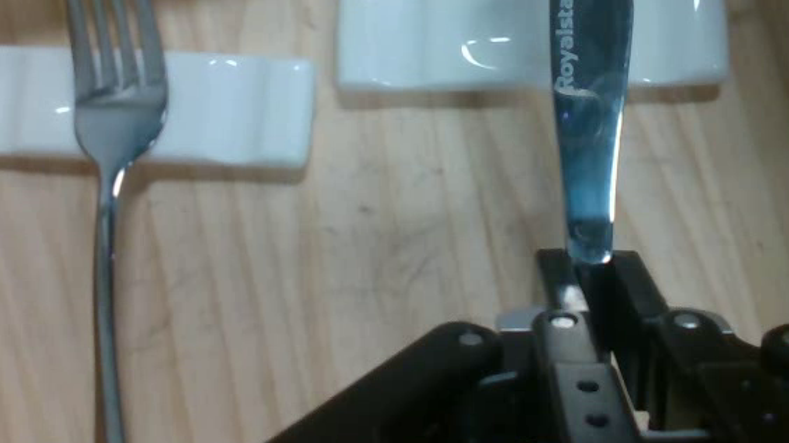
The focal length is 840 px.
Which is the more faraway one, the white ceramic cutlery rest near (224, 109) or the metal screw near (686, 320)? The white ceramic cutlery rest, by depth.
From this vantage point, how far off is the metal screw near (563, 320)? Estimated at 14.0 centimeters.
